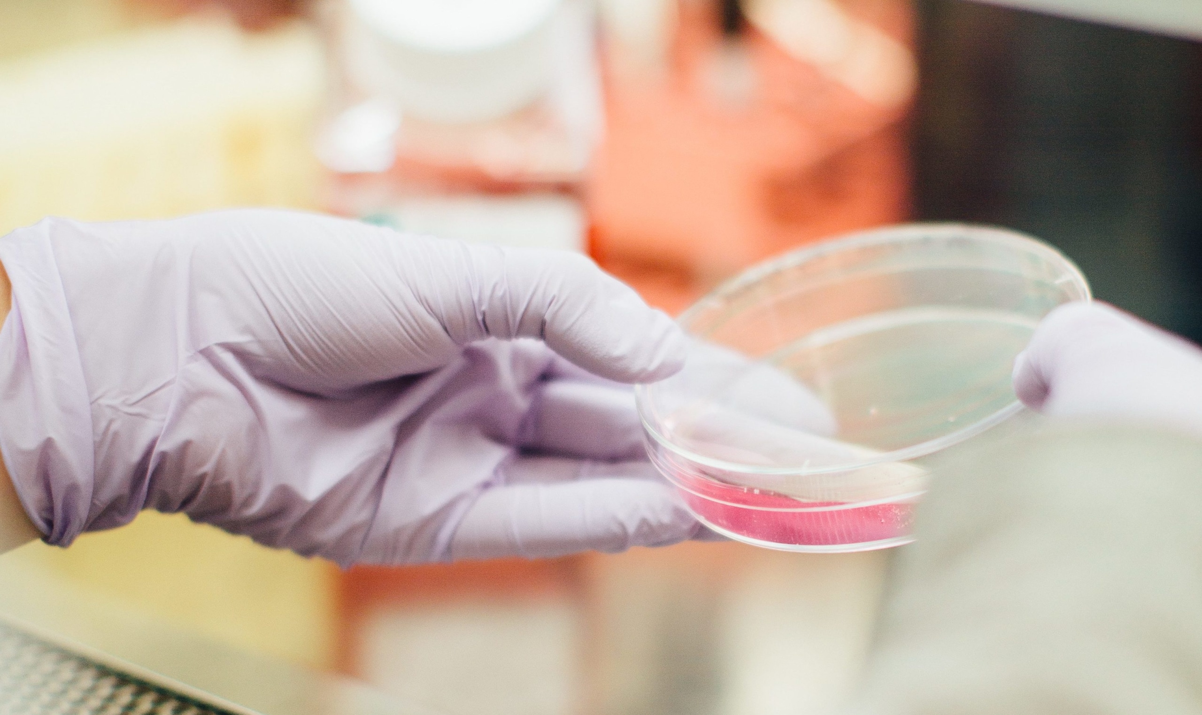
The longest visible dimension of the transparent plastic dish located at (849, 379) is 4in.
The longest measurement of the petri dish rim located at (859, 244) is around 4in.
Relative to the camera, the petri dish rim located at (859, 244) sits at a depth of 9in.
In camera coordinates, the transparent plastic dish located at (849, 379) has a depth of 9in.
